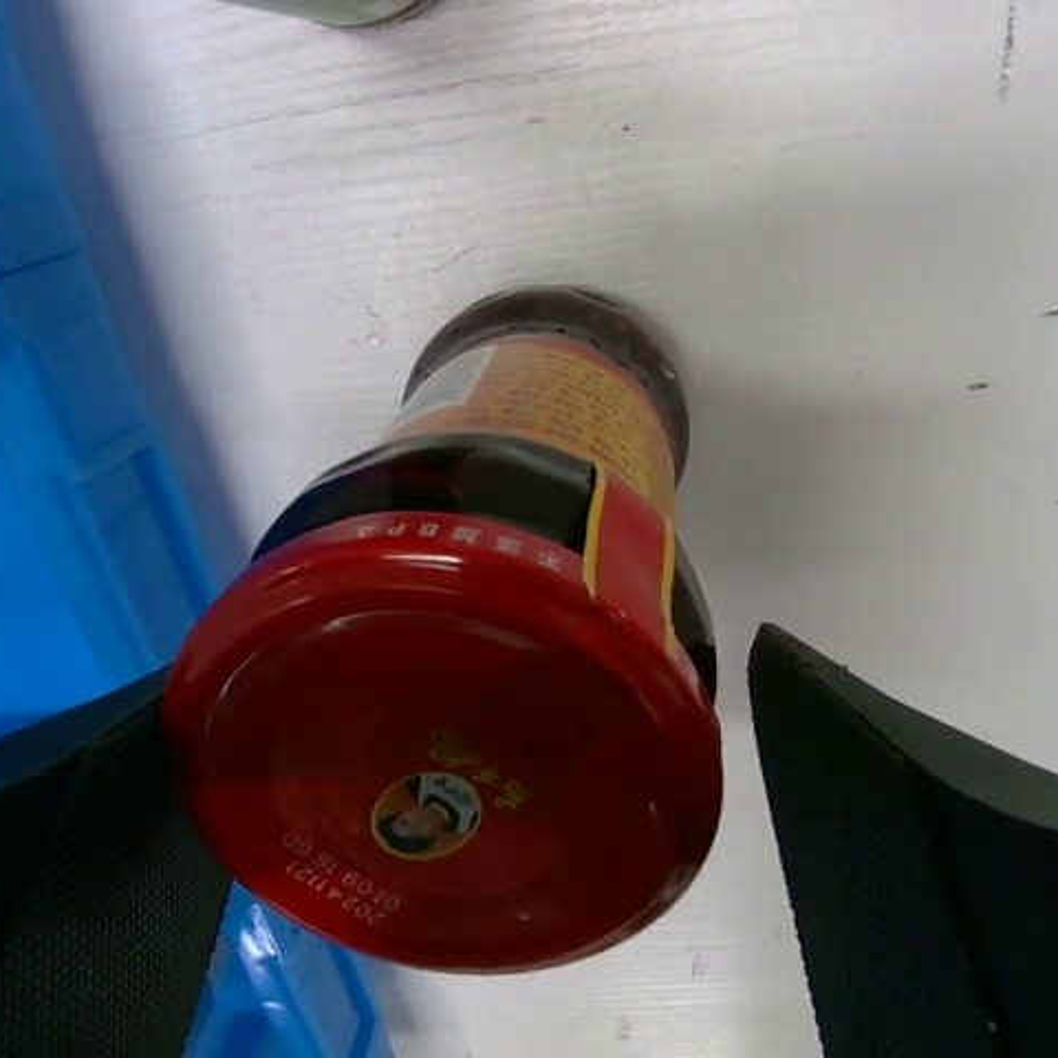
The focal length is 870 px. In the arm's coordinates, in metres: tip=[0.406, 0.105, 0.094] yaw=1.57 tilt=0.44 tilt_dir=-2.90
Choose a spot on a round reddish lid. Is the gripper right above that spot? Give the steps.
Round reddish lid: at (450, 761)
Going straight down, the gripper lands at: (515, 638)
Gap right in the image ≈ 0.001 m
Gap up in the image ≈ 0.016 m (measured in the arm's xy plane; from this camera angle, the point appears below the landing spot)
Image right, in the arm's axes = (cos(yaw), sin(yaw)) = (cos(1.57), sin(1.57)) = (0.001, 1.000)
Image up, in the arm's axes = (-sin(yaw), cos(yaw)) = (-1.000, 0.001)
Move = gap right × image right + gap up × image up = 0.001 × (0.001, 1.000) + 0.016 × (-1.000, 0.001) = (-0.016, 0.001) m
Goal = tip + move = (0.406, 0.105) + (-0.016, 0.001) = (0.390, 0.106) m
Length of the move = √((-0.016)² + 0.001²) = 0.016 m
Lined up (within 0.02 m)? 0.016 < 0.02, so yes
